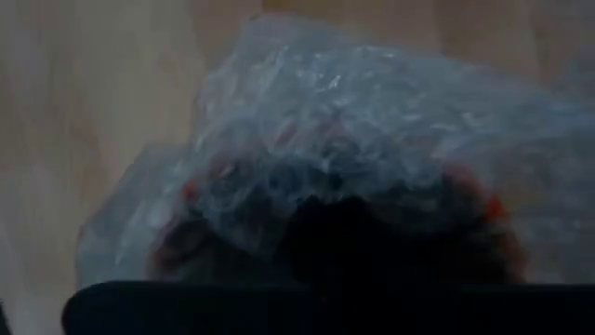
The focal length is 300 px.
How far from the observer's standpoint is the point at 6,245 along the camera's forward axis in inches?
8.75

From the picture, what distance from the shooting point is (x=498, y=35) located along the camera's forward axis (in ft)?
0.514

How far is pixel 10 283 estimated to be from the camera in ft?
0.739

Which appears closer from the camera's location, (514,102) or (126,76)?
(514,102)

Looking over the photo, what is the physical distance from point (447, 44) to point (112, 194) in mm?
227

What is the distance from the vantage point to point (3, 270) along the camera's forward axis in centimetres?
22.5

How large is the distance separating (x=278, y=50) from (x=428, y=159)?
10.3 cm

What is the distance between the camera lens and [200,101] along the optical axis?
0.186m

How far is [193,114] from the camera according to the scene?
0.615 feet

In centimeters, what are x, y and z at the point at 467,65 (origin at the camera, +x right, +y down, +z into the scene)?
(9.0, -5.5, 16.0)

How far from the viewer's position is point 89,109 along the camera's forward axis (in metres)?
0.200

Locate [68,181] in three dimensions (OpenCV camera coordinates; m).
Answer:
(-0.161, 0.009, 0.208)

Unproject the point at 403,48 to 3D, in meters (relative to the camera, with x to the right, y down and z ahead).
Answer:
(0.057, -0.065, 0.164)

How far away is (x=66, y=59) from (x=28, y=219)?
0.389 feet

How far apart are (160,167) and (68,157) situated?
0.072 metres

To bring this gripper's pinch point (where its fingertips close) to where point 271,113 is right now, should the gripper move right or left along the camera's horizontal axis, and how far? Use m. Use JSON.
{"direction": "left", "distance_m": 0.027}

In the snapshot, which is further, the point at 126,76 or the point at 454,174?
the point at 126,76

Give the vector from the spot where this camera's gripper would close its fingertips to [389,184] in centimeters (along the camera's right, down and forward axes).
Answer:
(3.8, -1.0, 5.4)

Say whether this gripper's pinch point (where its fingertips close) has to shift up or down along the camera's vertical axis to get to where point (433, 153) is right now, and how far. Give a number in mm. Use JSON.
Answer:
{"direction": "up", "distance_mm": 27}

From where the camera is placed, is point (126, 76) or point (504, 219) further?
point (126, 76)

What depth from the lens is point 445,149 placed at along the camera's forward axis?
0.528ft

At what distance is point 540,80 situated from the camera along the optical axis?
0.510ft

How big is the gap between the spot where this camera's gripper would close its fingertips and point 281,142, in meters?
0.076

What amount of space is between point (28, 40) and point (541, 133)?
12.57 inches

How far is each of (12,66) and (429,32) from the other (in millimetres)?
272
